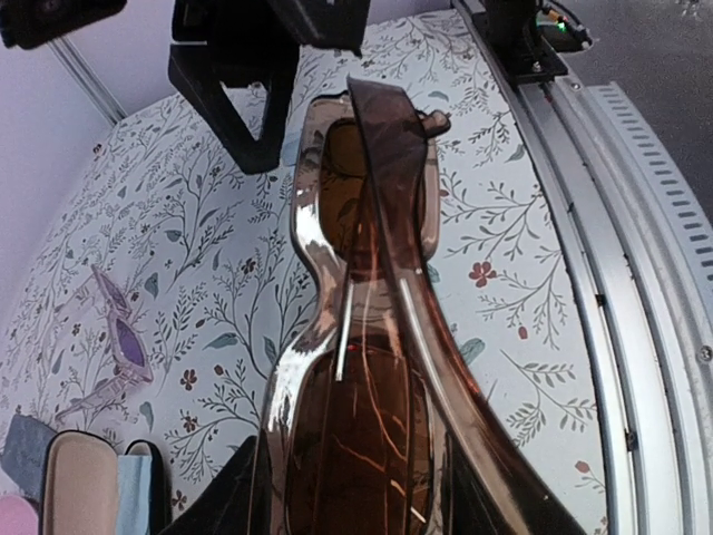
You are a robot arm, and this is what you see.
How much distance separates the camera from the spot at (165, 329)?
roughly 11.8 inches
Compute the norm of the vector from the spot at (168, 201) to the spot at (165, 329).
roughly 7.0 inches
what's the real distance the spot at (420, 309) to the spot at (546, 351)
roughly 5.9 inches
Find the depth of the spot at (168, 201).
roughly 16.1 inches
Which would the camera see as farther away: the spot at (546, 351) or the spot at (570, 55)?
the spot at (570, 55)
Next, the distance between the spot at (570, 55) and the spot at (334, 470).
roughly 18.2 inches
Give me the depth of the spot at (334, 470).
roughly 3.0 inches
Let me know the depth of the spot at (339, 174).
roughly 4.4 inches
